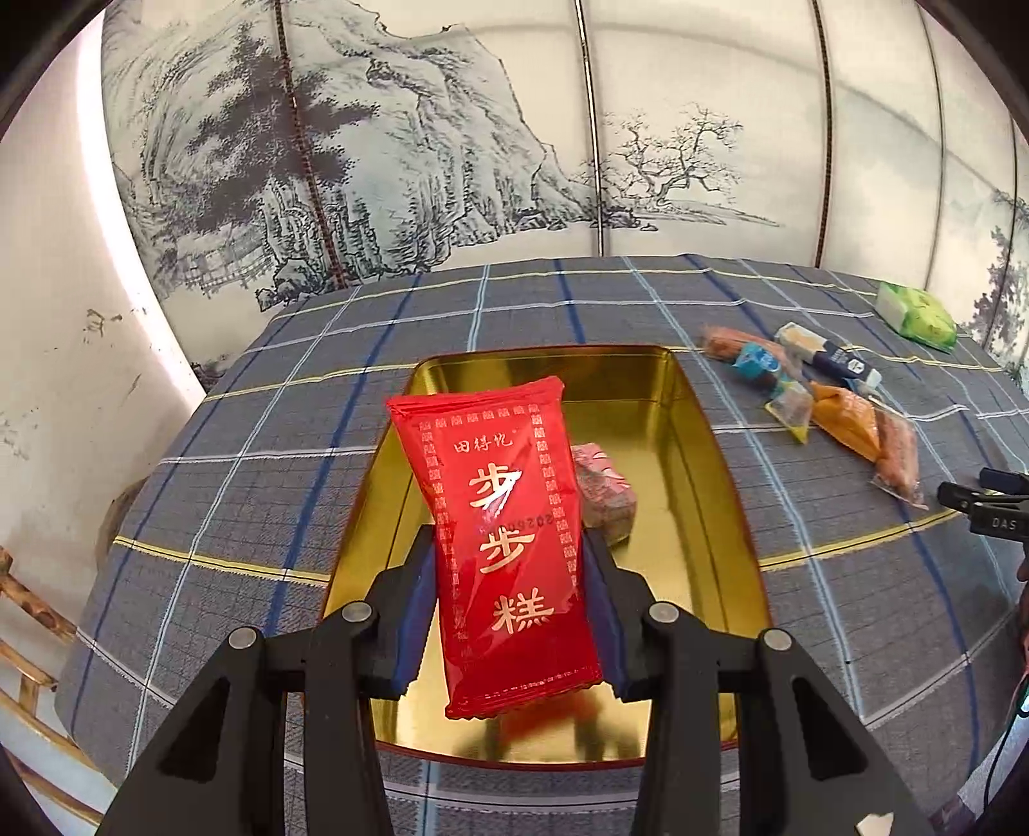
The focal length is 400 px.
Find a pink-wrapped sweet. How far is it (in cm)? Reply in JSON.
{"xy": [605, 496], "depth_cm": 18.9}
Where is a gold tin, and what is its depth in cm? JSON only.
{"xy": [701, 463], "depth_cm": 20.4}
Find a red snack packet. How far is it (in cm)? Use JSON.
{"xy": [502, 541], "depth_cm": 11.0}
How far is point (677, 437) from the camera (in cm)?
24.8
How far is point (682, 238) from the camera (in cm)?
63.5
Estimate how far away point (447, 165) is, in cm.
55.3
